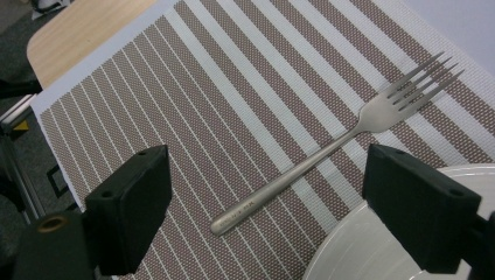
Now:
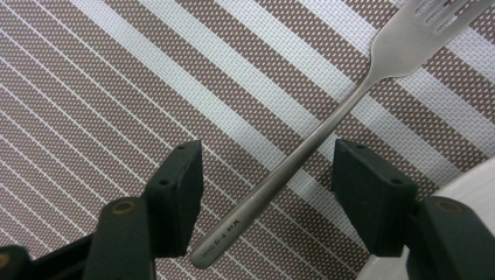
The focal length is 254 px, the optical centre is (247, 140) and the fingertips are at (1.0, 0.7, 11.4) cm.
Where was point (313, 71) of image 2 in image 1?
[323, 118]
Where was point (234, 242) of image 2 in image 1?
[244, 220]
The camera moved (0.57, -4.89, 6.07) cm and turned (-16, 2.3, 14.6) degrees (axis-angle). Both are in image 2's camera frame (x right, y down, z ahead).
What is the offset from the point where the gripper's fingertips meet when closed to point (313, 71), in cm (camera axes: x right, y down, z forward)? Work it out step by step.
Same point in image 1: (323, 118)
Lens distortion: small
Corrected for the turn = (323, 118) rotated by (16, -2.3, -14.6) degrees = (300, 25)
Parallax in y = 25 - 71 = -46 px
Pixels from centre = 25 - 140 = -115 px
Depth = (focal length * move down - pixels from centre * move ahead) / parallax = (254 * (-4.89) - (-115) * 6.07) / (-46) = (-1242.06 - (-698.05)) / (-46) = -544.01 / (-46) = 11.8 cm
Right of the camera = (x - centre x) * depth / focal length = (313 - 247) * 11.8 / 254 = 3.1 cm
Down from the camera = (y - centre y) * depth / focal length = (71 - 140) * 11.8 / 254 = -3.2 cm
Offset = (right, down, depth) - fingertips = (3.1, -3.2, 11.8) - (1.0, 0.7, 11.4) = (2.1, -3.9, 0.4) cm
Would closing now pinch that exact spot? no
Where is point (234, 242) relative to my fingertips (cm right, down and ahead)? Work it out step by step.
Same point in image 1: (244, 220)
Lens distortion: small
Corrected for the turn = (244, 220) rotated by (16, -2.3, -14.6) degrees = (245, 147)
Parallax in y = 147 - 242 = -95 px
Pixels from centre = 147 - 140 = 7 px
Depth = (focal length * move down - pixels from centre * move ahead) / parallax = (254 * (-4.89) - 7 * 6.07) / (-95) = (-1242.06 - 42.49) / (-95) = -1284.55 / (-95) = 13.5 cm
Right of the camera = (x - centre x) * depth / focal length = (234 - 247) * 13.5 / 254 = -0.7 cm
Down from the camera = (y - centre y) * depth / focal length = (242 - 140) * 13.5 / 254 = 5.4 cm
Offset = (right, down, depth) - fingertips = (-0.7, 5.4, 13.5) - (1.0, 0.7, 11.4) = (-1.7, 4.7, 2.1) cm
Would closing now pinch that exact spot? no
